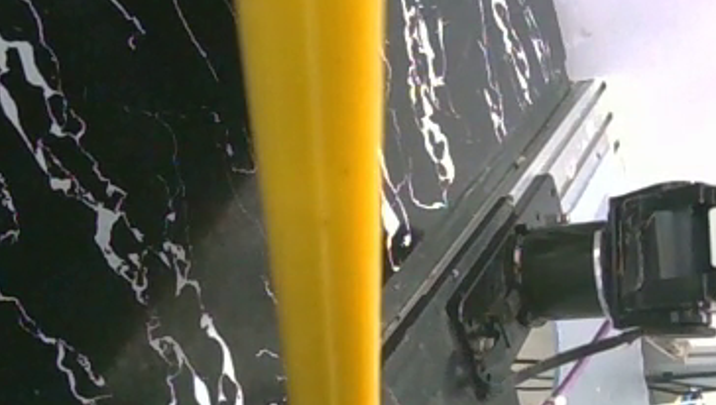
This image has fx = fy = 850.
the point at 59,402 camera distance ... 25.5 cm.
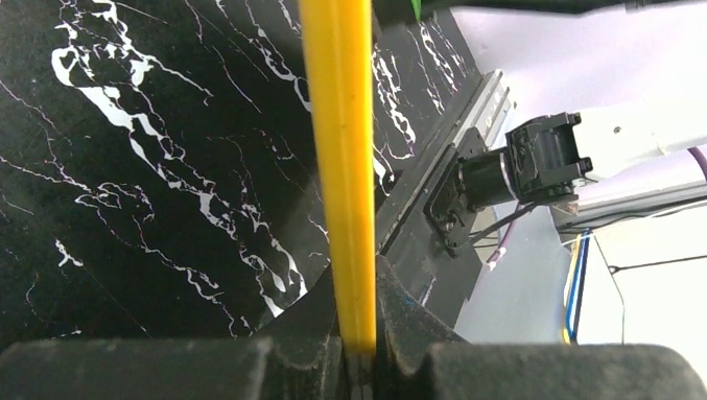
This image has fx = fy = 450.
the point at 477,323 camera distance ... 49.7 cm.
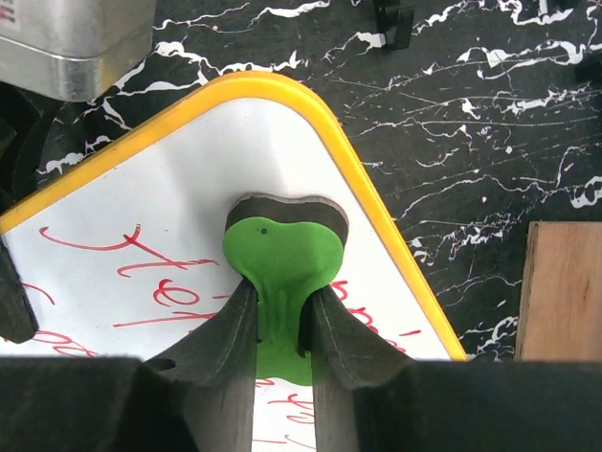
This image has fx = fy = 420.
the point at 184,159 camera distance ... 12.4 cm.
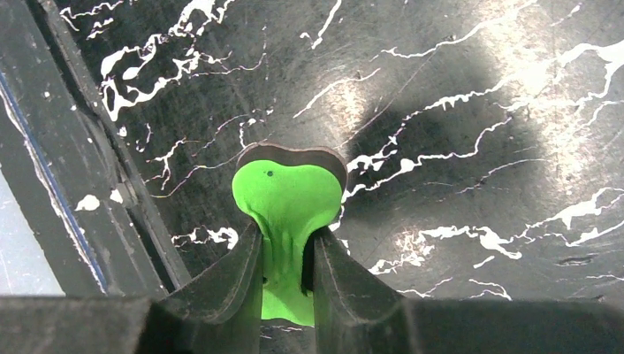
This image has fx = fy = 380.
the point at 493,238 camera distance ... 19.7 cm.
